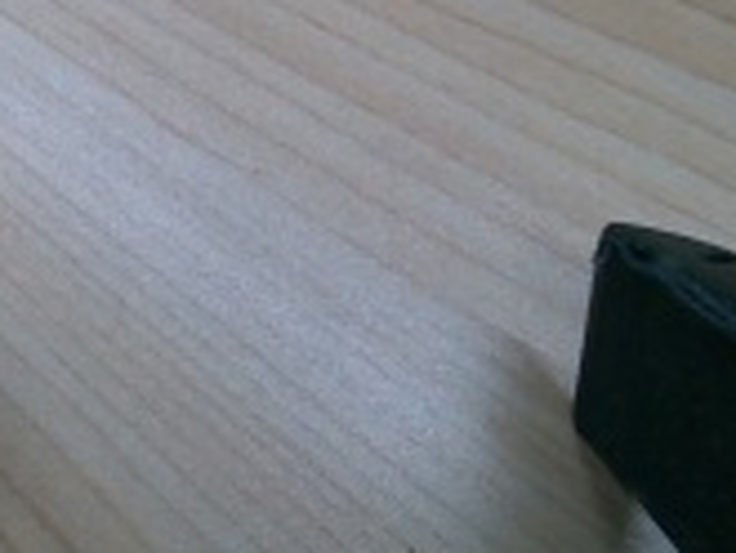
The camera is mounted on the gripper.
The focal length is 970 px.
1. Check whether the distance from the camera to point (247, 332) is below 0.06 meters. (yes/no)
No.
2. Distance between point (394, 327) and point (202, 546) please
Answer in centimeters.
Straight line: 3.5 centimeters.
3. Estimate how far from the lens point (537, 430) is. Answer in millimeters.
121 millimeters or so.
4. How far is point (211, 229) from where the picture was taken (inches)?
It's about 4.8 inches away.
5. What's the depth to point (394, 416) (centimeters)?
11.7 centimeters, roughly.
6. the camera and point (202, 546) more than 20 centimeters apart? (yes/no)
No.
